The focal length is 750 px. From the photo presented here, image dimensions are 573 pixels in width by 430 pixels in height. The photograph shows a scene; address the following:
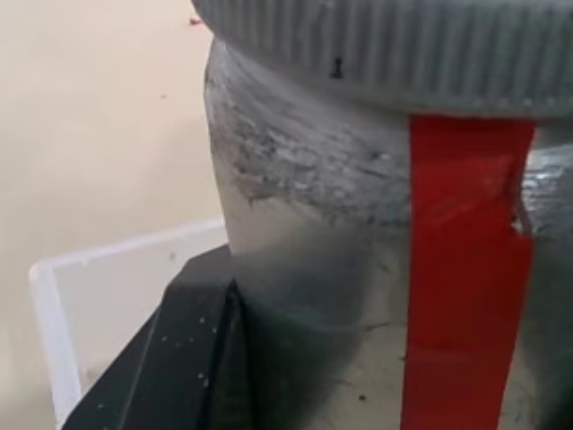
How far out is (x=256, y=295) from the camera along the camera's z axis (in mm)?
73

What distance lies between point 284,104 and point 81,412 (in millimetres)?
33

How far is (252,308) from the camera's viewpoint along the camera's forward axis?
0.075m

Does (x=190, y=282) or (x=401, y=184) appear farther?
(x=190, y=282)

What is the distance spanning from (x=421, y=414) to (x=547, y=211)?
0.077ft

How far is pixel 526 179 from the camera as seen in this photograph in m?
0.056

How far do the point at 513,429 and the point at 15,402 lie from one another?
213 mm

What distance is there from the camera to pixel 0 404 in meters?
0.248

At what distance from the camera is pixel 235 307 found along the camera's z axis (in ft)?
0.252

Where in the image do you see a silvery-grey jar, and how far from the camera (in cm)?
(371, 404), 6.9 cm

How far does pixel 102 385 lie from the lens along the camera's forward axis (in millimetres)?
69

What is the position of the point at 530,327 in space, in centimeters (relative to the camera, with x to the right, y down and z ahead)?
(2.1, 1.0, 6.3)

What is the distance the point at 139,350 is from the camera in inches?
2.81

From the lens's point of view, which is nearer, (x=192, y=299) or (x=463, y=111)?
(x=463, y=111)

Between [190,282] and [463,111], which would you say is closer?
[463,111]

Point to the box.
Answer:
(117,308)

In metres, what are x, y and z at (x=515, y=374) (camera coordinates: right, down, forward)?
(0.021, 0.015, 0.066)

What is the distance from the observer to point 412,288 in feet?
0.200
